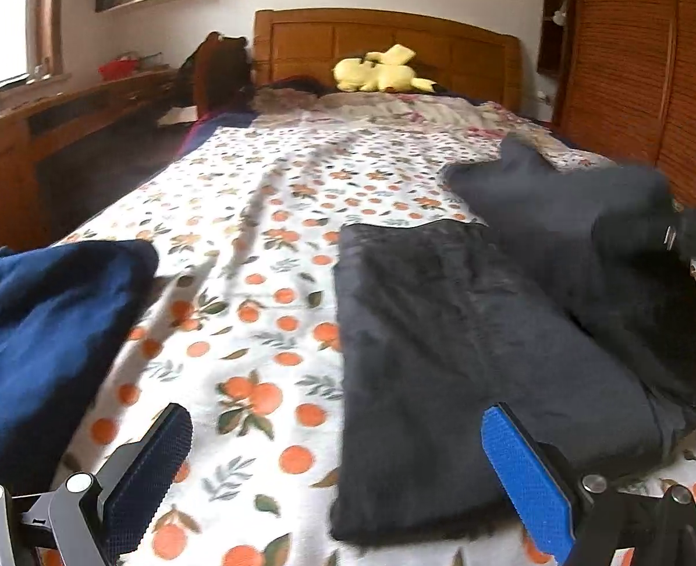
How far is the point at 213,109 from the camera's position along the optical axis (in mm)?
1128

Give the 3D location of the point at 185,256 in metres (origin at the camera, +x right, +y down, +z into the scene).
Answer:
(-0.193, -0.034, 0.396)

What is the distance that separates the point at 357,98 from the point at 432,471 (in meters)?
1.595

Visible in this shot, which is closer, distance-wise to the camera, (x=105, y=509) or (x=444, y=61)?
(x=105, y=509)

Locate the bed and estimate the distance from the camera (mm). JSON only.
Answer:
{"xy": [281, 240], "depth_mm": 424}

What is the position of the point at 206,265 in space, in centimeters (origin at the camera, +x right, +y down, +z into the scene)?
(-15.3, -2.1, 36.8)

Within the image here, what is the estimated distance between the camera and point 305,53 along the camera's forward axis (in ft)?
5.213

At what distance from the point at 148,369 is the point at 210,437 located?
8.5 centimetres

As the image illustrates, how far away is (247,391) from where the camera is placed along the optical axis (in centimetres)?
23.5

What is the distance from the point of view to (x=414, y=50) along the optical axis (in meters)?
1.598

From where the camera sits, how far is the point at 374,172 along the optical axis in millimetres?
659

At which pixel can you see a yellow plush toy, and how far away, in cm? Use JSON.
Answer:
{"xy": [380, 75], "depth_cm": 150.6}

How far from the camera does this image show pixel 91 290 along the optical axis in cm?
27.6

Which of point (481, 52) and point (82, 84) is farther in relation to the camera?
point (481, 52)

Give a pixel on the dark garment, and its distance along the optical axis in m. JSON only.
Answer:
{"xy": [455, 357], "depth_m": 0.231}

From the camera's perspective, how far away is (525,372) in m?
0.220

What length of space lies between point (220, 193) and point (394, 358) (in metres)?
0.463

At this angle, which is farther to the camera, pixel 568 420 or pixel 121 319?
pixel 121 319

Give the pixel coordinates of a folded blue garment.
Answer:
(8,345)

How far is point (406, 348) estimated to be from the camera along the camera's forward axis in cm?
22.7

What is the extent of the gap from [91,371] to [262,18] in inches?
78.40
